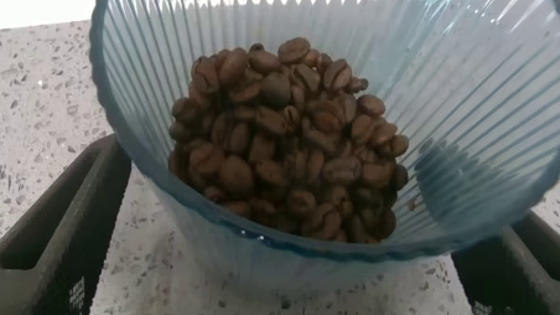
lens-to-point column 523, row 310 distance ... 8.4 cm
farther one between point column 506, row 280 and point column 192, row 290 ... point column 192, row 290
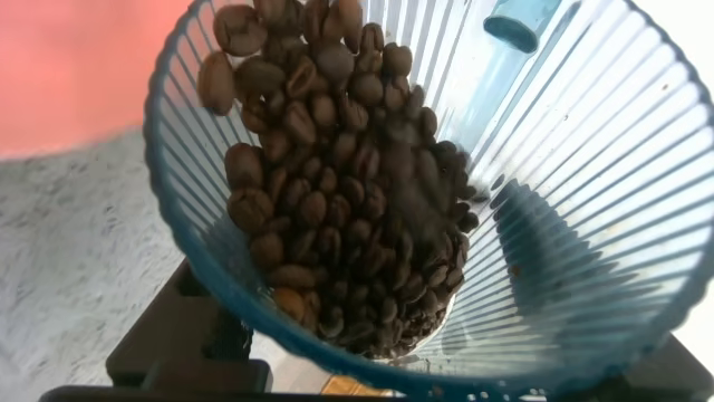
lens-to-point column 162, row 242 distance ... 22.7 cm
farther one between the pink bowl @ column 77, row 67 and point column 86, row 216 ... point column 86, row 216
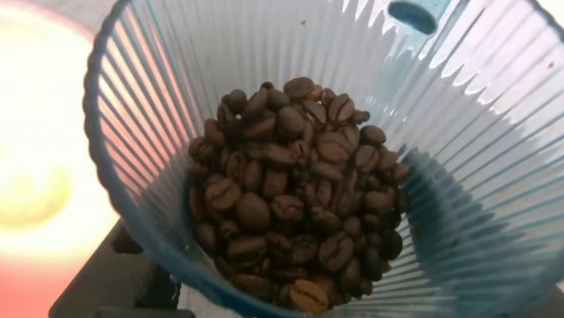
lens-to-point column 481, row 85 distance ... 12.0 cm
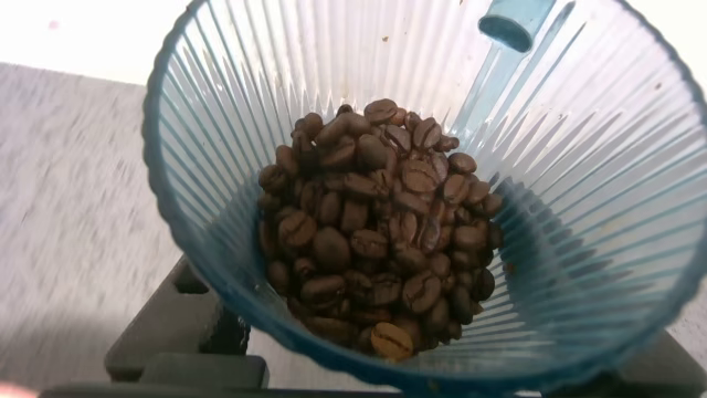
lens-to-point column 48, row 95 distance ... 27.1 cm
